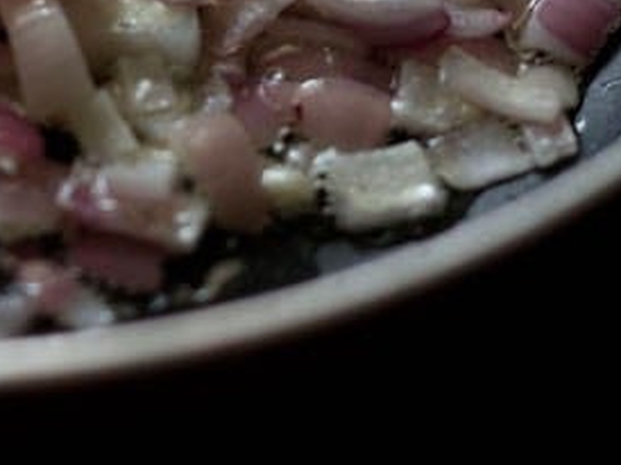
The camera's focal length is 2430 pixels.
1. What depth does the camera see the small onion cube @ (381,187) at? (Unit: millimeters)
around 239 millimeters
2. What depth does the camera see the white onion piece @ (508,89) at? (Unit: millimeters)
around 246 millimeters
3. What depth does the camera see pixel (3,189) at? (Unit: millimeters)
around 235 millimeters
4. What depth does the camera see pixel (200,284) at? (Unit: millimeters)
around 233 millimeters
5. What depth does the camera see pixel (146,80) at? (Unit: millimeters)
around 245 millimeters
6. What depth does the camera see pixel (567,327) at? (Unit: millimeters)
around 229 millimeters
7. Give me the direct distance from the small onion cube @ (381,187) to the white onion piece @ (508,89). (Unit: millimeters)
around 18 millimeters
